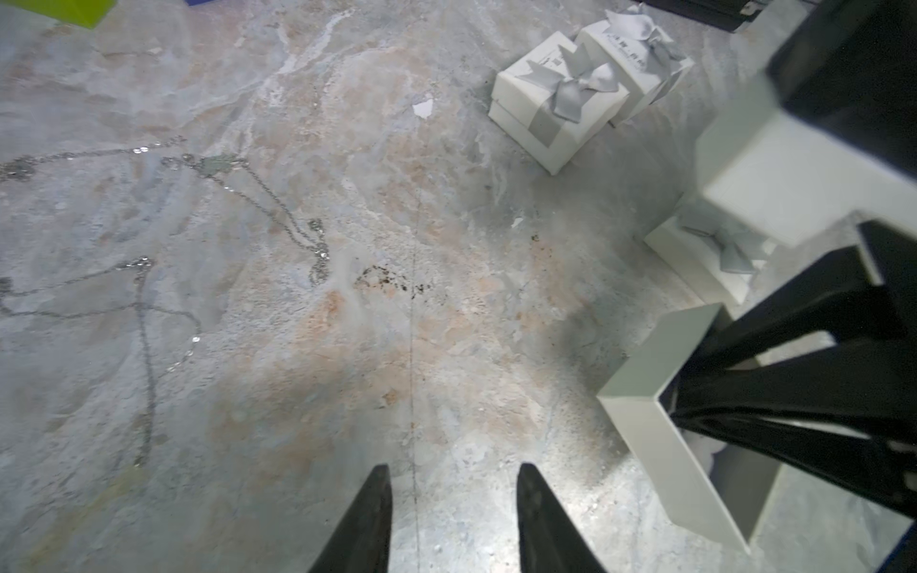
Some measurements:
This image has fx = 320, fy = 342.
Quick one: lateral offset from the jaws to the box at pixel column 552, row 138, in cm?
7.2 to the right
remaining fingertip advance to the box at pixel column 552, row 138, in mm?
190
